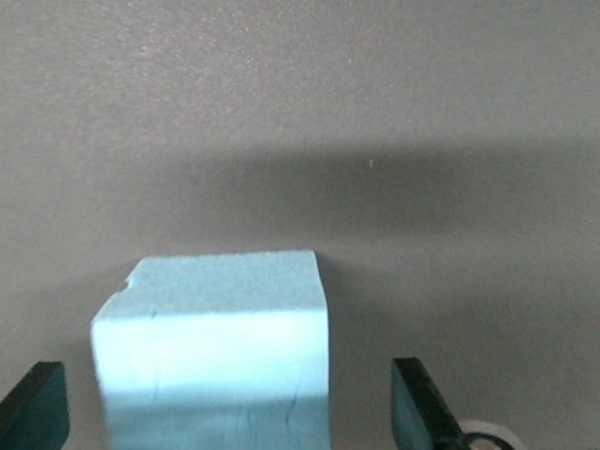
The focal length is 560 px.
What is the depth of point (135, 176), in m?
0.182
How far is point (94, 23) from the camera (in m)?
0.176
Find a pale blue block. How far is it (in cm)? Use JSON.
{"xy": [212, 345], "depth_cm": 12.9}
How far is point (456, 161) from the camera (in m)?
0.180
